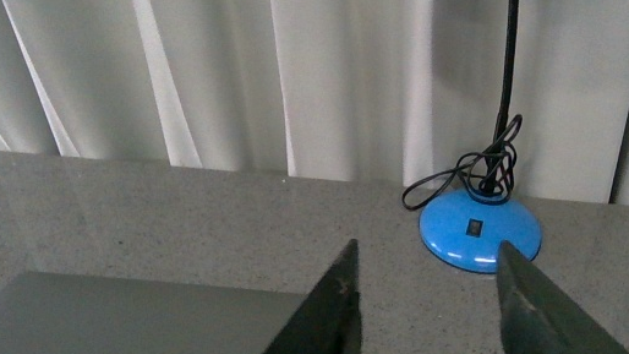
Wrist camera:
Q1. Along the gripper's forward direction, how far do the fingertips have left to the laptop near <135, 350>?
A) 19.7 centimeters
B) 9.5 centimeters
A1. A) 19.7 centimeters

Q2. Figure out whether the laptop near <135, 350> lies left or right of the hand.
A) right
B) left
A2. B) left

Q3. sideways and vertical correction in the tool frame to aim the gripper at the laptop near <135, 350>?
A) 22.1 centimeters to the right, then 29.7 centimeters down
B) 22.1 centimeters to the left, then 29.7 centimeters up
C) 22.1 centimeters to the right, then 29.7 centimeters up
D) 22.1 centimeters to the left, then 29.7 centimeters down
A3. D) 22.1 centimeters to the left, then 29.7 centimeters down

